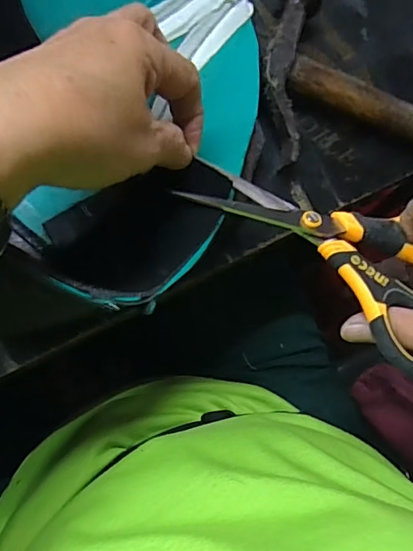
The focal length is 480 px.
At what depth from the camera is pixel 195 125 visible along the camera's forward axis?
0.268 metres

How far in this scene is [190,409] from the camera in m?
0.348

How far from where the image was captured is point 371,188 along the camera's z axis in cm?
35.8

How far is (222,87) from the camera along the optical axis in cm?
31.5

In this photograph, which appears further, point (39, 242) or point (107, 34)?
point (39, 242)

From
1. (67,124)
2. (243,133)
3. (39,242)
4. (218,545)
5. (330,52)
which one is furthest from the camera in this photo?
(330,52)

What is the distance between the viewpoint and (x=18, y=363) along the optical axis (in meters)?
0.289

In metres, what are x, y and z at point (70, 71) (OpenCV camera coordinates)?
(-0.049, -0.072, 0.179)

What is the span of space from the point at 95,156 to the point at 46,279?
2.29 inches

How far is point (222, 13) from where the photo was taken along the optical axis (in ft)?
1.048

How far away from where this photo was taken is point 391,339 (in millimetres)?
259

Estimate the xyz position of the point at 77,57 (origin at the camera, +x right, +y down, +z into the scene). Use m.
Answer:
(-0.048, -0.080, 0.186)

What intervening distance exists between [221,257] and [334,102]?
0.126m

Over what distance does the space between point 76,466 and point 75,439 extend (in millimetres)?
24

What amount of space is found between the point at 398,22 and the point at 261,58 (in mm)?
123

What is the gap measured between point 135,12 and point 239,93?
90mm

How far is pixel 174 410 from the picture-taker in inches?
13.56

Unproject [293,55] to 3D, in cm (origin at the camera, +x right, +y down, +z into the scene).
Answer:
(5.3, -13.7, 32.8)

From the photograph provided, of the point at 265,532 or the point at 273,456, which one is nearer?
the point at 265,532

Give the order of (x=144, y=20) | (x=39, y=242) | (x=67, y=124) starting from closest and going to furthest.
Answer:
(x=67, y=124), (x=144, y=20), (x=39, y=242)

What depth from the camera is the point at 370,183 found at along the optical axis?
14.04 inches
